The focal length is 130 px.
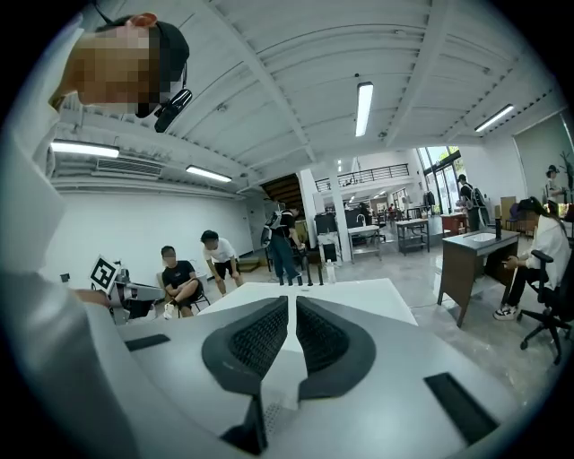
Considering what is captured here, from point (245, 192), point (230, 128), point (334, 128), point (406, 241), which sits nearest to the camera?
point (230, 128)

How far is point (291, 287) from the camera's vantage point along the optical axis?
3.975ft

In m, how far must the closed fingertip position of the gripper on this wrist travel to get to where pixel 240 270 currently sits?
3.982

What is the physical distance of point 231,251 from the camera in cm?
195.7

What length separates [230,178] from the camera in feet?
9.113

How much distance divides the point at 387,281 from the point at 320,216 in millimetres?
2667

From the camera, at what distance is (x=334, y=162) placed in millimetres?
2947

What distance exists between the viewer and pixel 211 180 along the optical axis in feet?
10.280

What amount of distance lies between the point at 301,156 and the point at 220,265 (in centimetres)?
298.7

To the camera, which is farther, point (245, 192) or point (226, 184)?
point (245, 192)

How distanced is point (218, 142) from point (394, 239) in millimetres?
4379

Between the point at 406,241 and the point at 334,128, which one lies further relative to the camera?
the point at 406,241

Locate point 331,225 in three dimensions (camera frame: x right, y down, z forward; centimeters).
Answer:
(104.4, -12.6, 333.5)

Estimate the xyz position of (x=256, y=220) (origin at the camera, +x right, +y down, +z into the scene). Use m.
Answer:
(-1.301, -0.357, 4.983)

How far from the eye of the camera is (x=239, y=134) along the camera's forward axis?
1.901 m

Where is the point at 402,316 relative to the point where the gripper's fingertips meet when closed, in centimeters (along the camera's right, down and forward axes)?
(61.4, 41.2, 42.1)

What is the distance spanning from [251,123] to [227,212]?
307.5 centimetres

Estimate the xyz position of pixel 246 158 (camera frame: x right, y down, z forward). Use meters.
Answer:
(-0.980, -1.604, 2.691)

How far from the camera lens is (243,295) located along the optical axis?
120.6cm

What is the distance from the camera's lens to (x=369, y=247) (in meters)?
2.896

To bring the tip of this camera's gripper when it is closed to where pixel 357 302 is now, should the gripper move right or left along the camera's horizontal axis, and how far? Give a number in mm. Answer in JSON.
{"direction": "right", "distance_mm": 474}

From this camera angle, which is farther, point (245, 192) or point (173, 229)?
point (245, 192)

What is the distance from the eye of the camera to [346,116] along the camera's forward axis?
1.733 m

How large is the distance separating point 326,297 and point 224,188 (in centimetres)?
404.7

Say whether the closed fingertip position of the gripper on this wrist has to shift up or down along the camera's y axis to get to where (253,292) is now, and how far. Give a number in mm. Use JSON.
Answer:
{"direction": "down", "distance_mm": 563}

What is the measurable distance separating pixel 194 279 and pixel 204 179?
2733mm

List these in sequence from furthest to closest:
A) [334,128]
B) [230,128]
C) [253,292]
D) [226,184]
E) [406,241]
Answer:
1. [226,184]
2. [406,241]
3. [334,128]
4. [230,128]
5. [253,292]
